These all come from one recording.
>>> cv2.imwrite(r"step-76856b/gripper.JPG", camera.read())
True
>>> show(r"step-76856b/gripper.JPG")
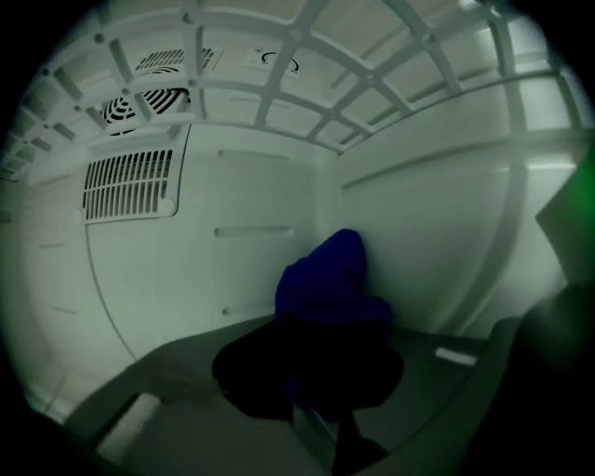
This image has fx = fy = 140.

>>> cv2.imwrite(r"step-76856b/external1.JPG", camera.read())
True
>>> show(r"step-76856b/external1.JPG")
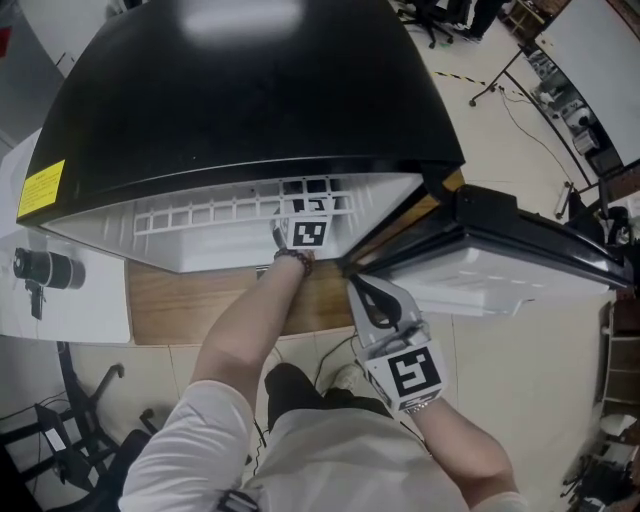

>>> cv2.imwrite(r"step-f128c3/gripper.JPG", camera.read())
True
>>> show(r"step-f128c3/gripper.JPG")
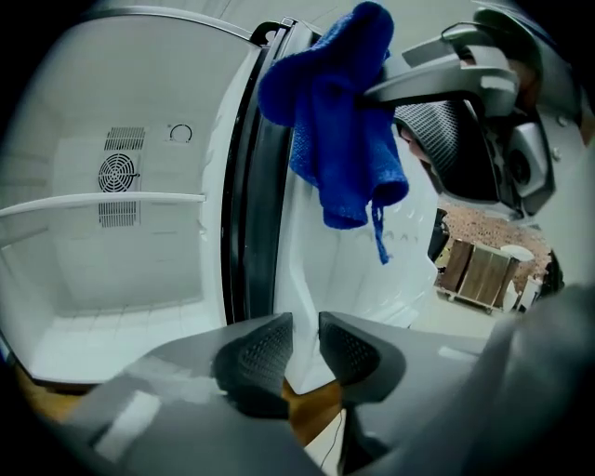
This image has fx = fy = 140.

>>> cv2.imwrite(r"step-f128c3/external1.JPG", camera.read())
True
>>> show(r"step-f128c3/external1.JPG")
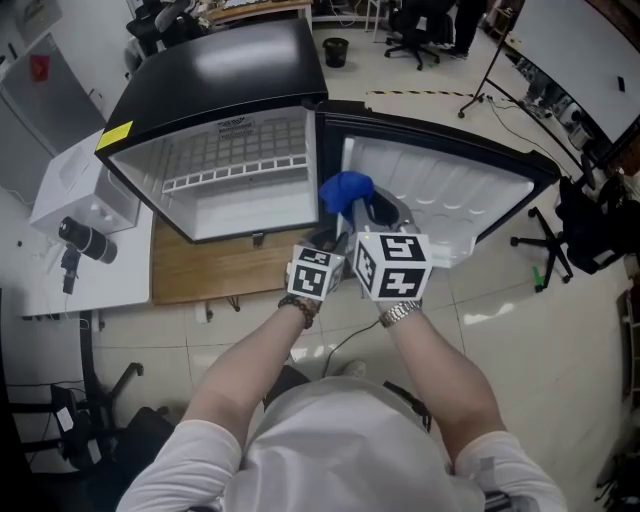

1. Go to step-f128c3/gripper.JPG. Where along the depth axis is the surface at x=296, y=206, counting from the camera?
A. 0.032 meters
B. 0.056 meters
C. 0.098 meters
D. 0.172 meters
C. 0.098 meters
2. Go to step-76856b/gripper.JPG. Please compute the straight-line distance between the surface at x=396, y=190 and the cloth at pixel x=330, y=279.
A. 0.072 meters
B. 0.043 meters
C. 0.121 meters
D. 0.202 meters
A. 0.072 meters
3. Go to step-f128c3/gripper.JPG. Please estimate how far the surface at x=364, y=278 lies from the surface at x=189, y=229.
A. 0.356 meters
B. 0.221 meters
A. 0.356 meters
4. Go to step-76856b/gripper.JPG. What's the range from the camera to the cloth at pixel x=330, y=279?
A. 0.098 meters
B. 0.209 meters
A. 0.098 meters
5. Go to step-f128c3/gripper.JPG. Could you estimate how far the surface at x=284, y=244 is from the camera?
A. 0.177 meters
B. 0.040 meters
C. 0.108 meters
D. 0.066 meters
C. 0.108 meters
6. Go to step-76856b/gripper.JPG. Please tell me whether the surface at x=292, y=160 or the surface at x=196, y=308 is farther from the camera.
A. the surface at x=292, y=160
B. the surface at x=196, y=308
A. the surface at x=292, y=160
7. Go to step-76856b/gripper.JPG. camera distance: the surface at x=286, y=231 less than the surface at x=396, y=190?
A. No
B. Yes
A. No
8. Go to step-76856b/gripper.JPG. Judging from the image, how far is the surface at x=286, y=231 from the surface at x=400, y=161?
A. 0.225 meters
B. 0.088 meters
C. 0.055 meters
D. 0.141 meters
B. 0.088 meters
